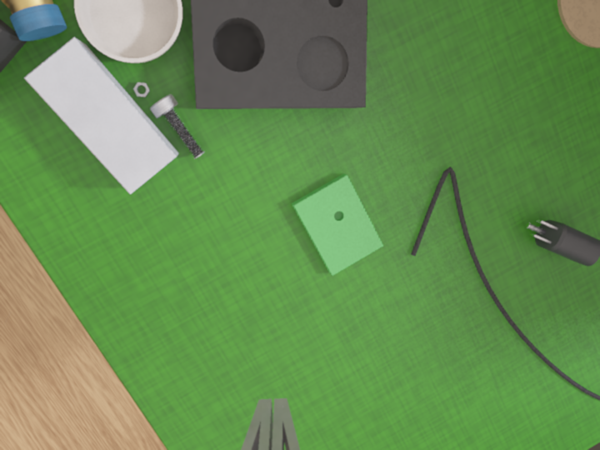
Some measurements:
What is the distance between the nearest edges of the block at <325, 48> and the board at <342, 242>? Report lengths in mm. 51 millimeters
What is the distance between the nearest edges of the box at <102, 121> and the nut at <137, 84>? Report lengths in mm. 4 millimeters
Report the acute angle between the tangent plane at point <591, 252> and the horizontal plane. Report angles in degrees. 1 degree
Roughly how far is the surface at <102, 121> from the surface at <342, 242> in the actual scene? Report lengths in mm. 200 millimeters
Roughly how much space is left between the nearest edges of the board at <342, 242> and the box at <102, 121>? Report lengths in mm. 96 millimeters
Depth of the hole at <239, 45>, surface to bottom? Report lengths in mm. 26 millimeters
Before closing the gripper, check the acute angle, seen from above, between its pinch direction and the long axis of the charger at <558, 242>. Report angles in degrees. 25 degrees
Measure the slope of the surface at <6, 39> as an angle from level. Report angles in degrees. 90 degrees
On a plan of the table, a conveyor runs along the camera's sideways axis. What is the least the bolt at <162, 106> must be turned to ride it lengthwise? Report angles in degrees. 56 degrees
